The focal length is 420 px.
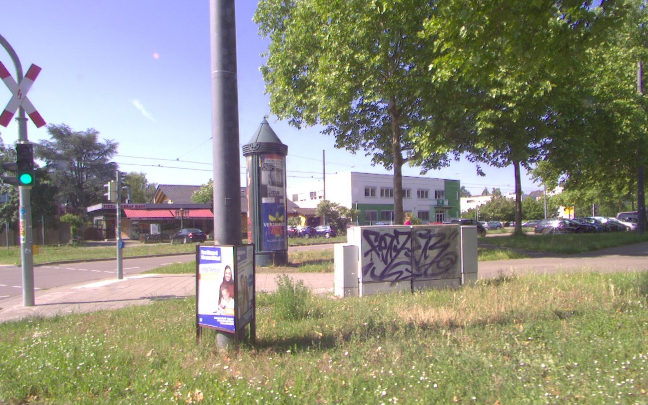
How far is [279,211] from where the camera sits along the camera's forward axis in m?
15.6

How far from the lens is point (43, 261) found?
56.6 ft

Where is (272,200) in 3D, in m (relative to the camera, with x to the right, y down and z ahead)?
(-1.91, -0.05, 15.41)

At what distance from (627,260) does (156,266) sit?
56.4 feet

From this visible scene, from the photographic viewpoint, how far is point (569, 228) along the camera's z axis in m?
34.0

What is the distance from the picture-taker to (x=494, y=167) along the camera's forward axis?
20743mm

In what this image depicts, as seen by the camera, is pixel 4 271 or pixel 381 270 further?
pixel 4 271

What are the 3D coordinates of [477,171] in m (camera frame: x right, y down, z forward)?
(8.21, -1.55, 22.47)

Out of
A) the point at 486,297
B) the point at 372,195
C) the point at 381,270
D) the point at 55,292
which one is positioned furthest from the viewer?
the point at 372,195

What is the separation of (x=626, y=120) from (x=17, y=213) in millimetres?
46194

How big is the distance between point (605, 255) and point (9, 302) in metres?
19.3

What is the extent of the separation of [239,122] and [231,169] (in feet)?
1.61

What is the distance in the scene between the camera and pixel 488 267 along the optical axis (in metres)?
13.8

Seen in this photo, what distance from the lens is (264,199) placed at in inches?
601

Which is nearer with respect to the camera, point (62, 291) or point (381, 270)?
point (381, 270)

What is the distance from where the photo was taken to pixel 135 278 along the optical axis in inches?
501

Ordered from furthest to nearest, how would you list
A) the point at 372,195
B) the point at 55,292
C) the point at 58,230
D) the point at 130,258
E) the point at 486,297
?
1. the point at 372,195
2. the point at 58,230
3. the point at 130,258
4. the point at 55,292
5. the point at 486,297

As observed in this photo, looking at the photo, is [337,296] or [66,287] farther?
[66,287]

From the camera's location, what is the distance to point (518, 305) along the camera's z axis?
661 centimetres

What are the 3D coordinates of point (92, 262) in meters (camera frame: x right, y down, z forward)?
(-9.93, 2.49, 17.73)

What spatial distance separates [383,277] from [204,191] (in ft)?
156

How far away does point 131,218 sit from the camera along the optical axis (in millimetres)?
43839

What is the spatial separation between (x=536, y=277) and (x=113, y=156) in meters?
76.2
